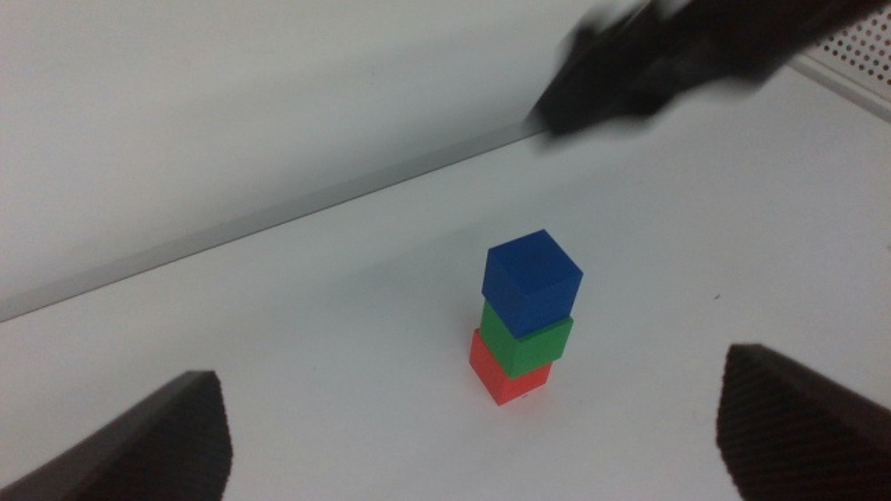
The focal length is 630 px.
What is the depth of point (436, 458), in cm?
49.3
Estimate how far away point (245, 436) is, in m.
0.497
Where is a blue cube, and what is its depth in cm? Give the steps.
Location: (533, 276)
Opposite edges: (503, 243), (558, 320)
Apparent size = √((558 - 503)² + (320 - 243)²) = 95 px
Actual size ≈ 7.2 cm
Distance from the camera = focal length · actual size / apparent size = 630 · 7.2 / 95 = 47.7 cm
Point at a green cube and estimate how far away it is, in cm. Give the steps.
Location: (524, 354)
Opposite edges: (482, 337), (563, 351)
Apparent size = √((563 - 482)² + (351 - 337)²) = 82 px
Actual size ≈ 6.4 cm
Distance from the camera = focal length · actual size / apparent size = 630 · 6.4 / 82 = 49.2 cm
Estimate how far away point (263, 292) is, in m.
0.595
